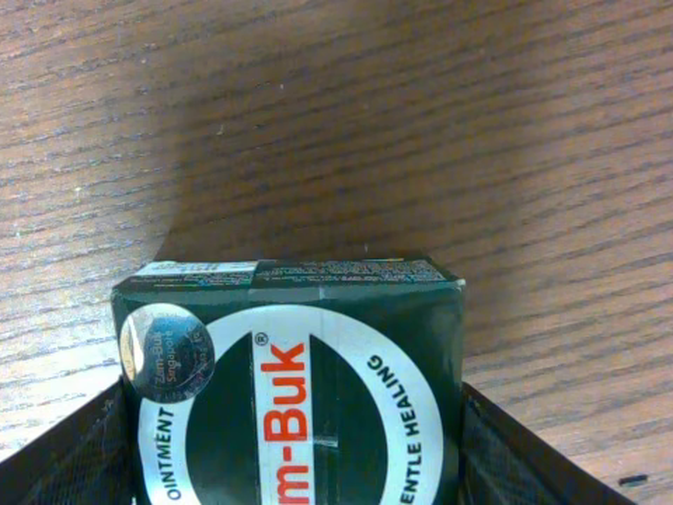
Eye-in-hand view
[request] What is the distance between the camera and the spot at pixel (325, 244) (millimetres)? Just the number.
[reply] 102
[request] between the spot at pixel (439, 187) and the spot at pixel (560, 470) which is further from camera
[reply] spot at pixel (439, 187)
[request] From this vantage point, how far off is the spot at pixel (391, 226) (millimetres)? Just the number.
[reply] 102
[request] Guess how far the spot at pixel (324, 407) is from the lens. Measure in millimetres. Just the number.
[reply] 77
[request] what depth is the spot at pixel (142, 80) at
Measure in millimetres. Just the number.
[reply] 91
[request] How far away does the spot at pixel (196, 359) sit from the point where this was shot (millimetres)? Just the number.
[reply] 74
